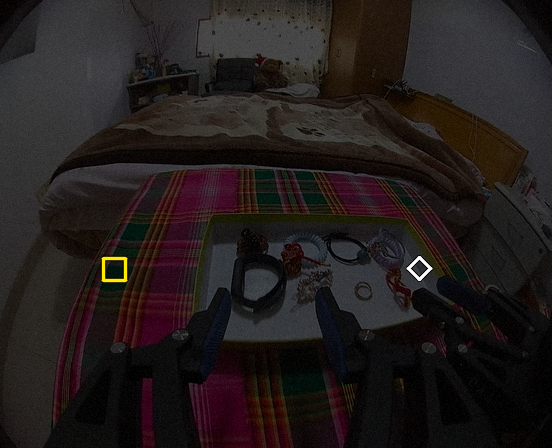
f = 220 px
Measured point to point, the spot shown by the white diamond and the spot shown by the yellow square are 39.3 centimetres apart.
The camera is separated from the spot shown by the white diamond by 25.2 centimetres.
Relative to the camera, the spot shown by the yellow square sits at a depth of 20.6 centimetres.
